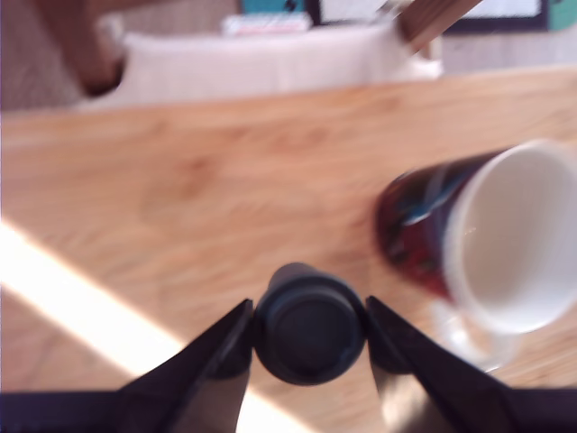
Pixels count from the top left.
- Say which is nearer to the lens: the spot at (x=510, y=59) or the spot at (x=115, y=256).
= spot at (x=115, y=256)
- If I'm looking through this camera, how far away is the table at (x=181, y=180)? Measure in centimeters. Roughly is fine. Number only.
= 21
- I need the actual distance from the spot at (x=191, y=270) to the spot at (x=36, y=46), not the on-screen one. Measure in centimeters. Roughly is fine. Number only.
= 76
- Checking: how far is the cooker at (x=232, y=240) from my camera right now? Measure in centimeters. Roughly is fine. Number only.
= Not in the image.
